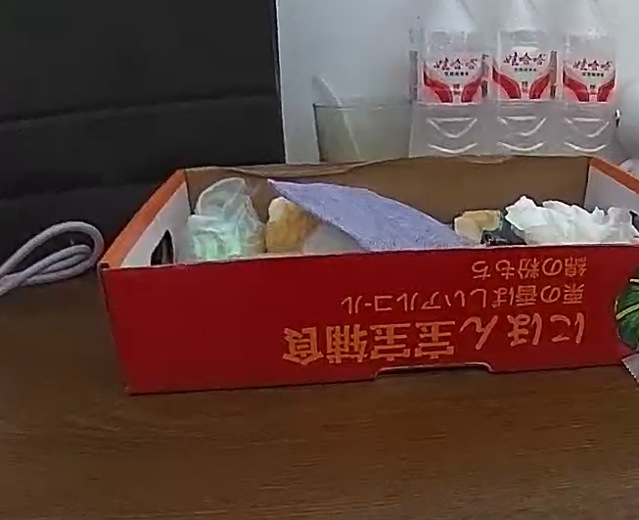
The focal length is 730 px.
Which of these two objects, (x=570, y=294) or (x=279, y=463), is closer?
(x=279, y=463)

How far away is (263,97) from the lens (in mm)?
545

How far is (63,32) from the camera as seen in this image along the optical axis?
1.738 feet

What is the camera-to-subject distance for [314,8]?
2.079ft

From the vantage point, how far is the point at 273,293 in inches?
13.62

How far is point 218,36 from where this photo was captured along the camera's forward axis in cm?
53.1

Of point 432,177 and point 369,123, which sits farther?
point 369,123

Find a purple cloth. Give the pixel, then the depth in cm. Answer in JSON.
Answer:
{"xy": [366, 216], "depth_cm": 44.1}

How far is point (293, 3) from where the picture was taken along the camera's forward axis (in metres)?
0.63

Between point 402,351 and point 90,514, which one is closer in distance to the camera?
point 90,514

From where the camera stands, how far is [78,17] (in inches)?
20.75

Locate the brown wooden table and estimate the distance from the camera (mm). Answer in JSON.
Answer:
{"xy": [400, 476], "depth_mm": 287}

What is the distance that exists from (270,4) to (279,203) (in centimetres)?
15.4

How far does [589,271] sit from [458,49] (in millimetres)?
313

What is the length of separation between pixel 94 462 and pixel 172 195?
240mm

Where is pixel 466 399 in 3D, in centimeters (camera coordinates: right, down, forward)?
(7.1, 6.7, 34.4)

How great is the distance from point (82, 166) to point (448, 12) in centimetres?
32.7

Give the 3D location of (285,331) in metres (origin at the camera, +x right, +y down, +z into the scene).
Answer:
(-0.017, 0.034, 0.354)

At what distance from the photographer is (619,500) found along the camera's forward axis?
259 mm
